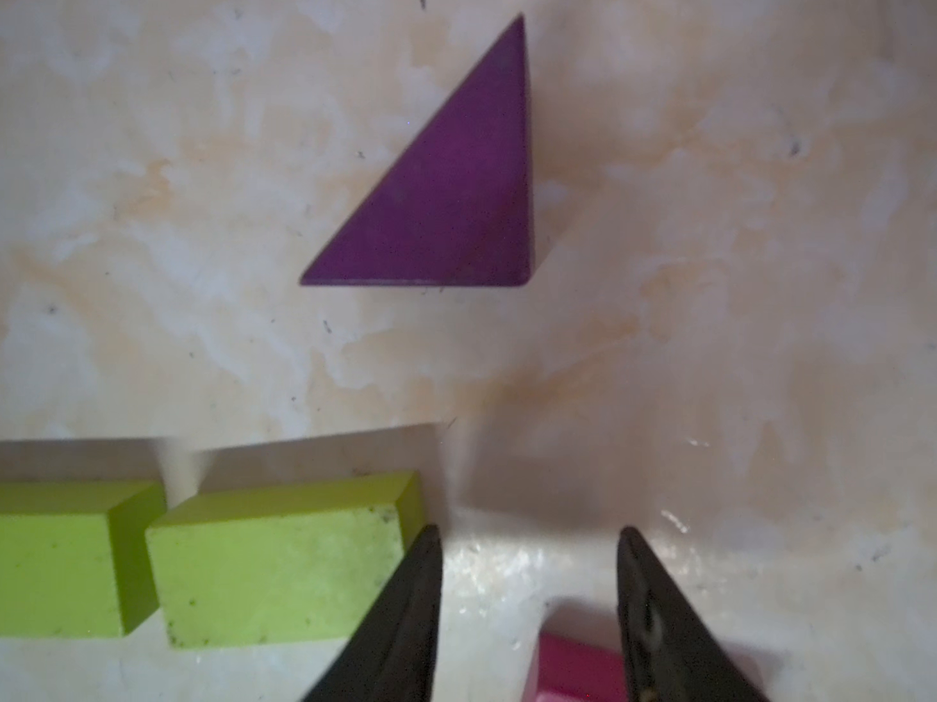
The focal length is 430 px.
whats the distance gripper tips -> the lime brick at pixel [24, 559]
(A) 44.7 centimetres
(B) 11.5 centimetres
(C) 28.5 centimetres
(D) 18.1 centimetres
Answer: B
